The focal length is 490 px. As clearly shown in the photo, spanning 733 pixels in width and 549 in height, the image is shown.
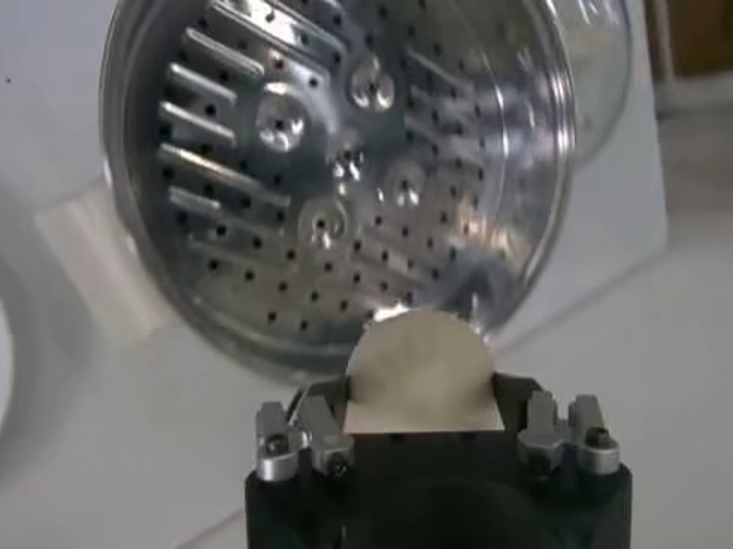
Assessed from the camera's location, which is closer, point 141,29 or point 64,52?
point 141,29

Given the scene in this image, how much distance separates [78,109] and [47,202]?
7.9 centimetres

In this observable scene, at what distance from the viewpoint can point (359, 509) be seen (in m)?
0.14

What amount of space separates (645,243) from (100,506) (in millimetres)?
774

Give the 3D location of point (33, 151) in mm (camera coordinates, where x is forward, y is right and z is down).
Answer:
(412, -262, -97)

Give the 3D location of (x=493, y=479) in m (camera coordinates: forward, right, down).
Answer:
(0.145, 0.038, 0.062)

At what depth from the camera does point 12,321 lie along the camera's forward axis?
16.66 inches

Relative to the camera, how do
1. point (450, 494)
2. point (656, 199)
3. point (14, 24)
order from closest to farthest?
point (450, 494)
point (14, 24)
point (656, 199)

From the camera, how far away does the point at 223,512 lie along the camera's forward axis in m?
0.52

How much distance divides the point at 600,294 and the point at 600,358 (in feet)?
0.46

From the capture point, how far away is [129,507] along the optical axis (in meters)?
0.48

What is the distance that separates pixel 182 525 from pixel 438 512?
471mm

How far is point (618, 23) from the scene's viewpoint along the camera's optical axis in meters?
0.64

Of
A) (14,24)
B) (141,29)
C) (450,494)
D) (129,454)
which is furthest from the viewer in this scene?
(129,454)

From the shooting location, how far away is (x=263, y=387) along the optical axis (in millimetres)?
520

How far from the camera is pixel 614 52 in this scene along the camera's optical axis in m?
0.65

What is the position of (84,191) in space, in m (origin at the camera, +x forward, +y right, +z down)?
(0.430, -0.233, -0.069)

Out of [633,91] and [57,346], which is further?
[633,91]

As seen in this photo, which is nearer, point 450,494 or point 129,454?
point 450,494

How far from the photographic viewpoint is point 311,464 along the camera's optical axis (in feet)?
0.51

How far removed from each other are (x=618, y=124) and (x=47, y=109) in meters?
0.67

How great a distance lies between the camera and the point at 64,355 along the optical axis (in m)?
0.44

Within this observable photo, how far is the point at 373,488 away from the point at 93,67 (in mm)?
421
